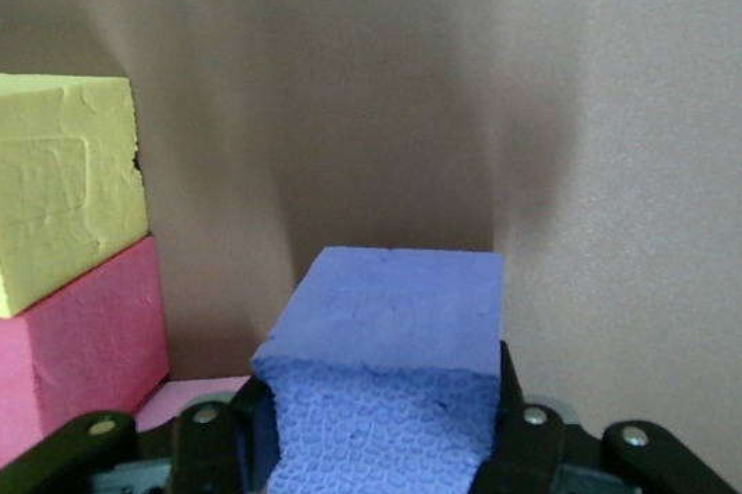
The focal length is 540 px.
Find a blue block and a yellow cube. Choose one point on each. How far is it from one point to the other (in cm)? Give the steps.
Blue block: at (376, 362), depth ≈ 12.2 cm
Yellow cube: at (60, 196), depth ≈ 15.8 cm
Gap across the image ≈ 10.3 cm
Depth gap = 15.8 - 12.2 = 3.6 cm
Distance = sqrt(gap across the image^2 + depth gap^2) = sqrt(10.3^2 + 3.6^2) = 10.9 cm
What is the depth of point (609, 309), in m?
0.18
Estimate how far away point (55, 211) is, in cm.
15.6
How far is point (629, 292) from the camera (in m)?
0.18
